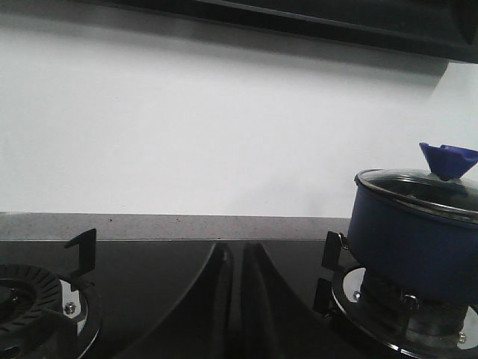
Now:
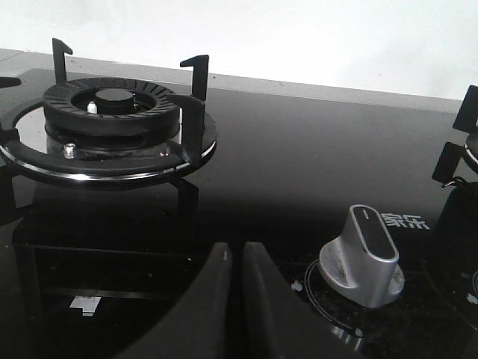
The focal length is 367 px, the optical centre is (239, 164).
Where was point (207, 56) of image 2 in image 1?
[93, 231]
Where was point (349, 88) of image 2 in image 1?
[242, 216]
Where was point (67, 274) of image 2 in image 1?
out of view
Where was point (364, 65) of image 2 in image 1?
[252, 196]
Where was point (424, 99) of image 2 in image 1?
[305, 221]
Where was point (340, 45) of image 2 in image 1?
[228, 181]
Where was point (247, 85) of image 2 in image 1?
[144, 226]
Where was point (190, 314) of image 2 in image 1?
on the gripper
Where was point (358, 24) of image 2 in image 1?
[241, 164]
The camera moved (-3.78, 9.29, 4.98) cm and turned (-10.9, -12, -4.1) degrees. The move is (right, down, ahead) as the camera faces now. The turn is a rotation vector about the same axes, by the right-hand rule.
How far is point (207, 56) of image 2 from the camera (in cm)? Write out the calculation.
Match in image 1: (93, 231)
Lens distortion: small
With the camera's turn undone = (93, 231) rotated by (10.9, 12, 4.1) degrees = (176, 151)
Parallax in y = 151 - 56 = 95 px
Pixels from centre = 151 - 164 = -13 px
Depth = (focal length × move down - pixels from centre × move ahead) / parallax = (367 × 9.29 - (-13) × 4.98) / 95 = (3409.43 - (-64.74)) / 95 = 3474.17 / 95 = 36.6 cm
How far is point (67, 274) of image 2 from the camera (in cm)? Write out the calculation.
Match in image 1: out of view, so can't triangulate
Depth by eye ≈ 18.2 cm
